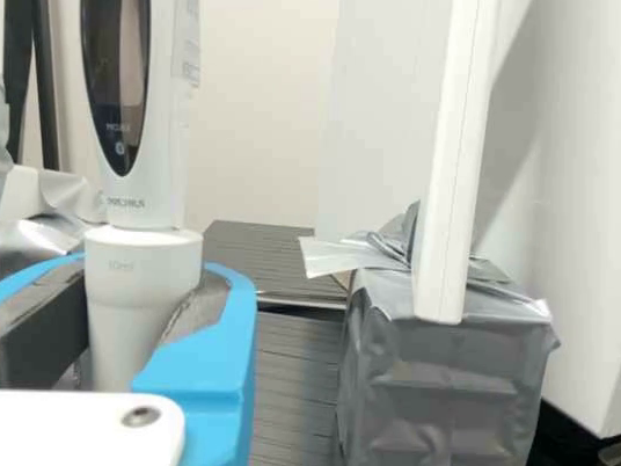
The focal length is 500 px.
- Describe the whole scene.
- A white handheld pipette stands on the left, beside bright blue and dark gripping parts. To the right is a boxy object wrapped in wrinkled silver-grey material, with a white upright piece in front of it. Pale walls and a dark grooved surface fill the background.
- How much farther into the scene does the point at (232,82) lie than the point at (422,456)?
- 77.5 cm
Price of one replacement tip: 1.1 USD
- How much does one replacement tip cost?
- One replacement tip costs 1.1 USD.
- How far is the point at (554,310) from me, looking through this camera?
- 29.0 cm
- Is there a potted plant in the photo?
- No, there is no potted plant in the photo.
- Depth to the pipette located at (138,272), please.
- 10.7 cm
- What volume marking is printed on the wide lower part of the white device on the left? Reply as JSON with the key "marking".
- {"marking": "10ml"}
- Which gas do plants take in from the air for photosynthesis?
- Carbon dioxide
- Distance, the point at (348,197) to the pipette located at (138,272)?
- 39.8 cm
